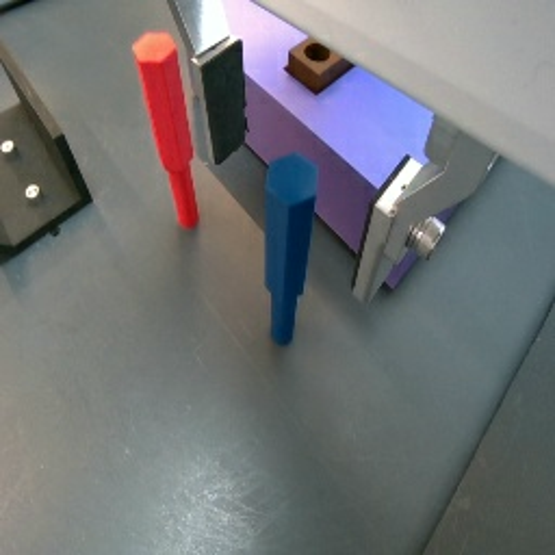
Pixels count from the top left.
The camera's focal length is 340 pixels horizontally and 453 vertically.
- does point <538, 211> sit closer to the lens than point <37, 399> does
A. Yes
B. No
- B. No
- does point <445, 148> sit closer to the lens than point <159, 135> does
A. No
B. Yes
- B. Yes
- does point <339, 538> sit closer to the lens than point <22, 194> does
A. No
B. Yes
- B. Yes
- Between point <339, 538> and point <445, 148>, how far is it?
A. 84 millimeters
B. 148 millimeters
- B. 148 millimeters
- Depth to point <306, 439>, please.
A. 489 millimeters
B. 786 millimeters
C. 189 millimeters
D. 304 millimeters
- C. 189 millimeters
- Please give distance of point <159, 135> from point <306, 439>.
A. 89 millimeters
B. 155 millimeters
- B. 155 millimeters
